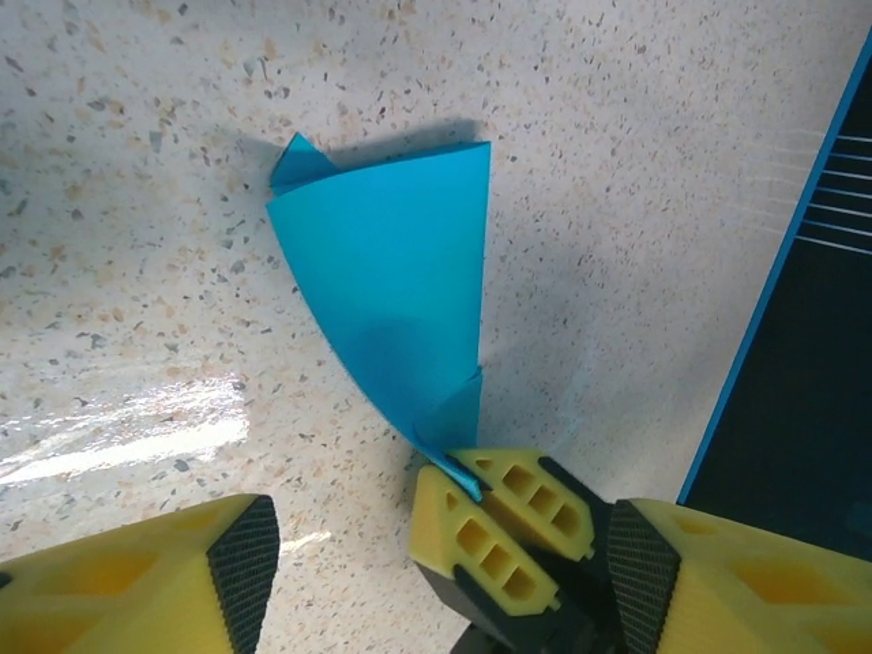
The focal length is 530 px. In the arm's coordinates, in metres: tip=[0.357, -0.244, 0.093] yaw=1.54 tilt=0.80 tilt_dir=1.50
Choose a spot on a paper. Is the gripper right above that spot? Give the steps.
Paper: pixel (383, 241)
Where the gripper would land: (228, 351)
Error right in the picture ≈ 0.051 m
Error up in the picture ≈ 0.021 m
Picture right, in the arm's axes = (cos(yaw), sin(yaw)) = (cos(1.54), sin(1.54)) = (0.031, 1.000)
Picture up, in the arm's axes = (-sin(yaw), cos(yaw)) = (-1.000, 0.031)
Move = error right * picture right + error up * picture up = 0.051 * (0.031, 1.000) + 0.021 * (-1.000, 0.031) = (-0.019, 0.052) m
Target = tip + move = (0.357, -0.244) + (-0.019, 0.052) = (0.338, -0.192) m
Length of the move = sqrt((-0.019)^2 + 0.052^2) = 0.055 m
Lined up (within 0.02 m)? 0.055 >= 0.02, so no
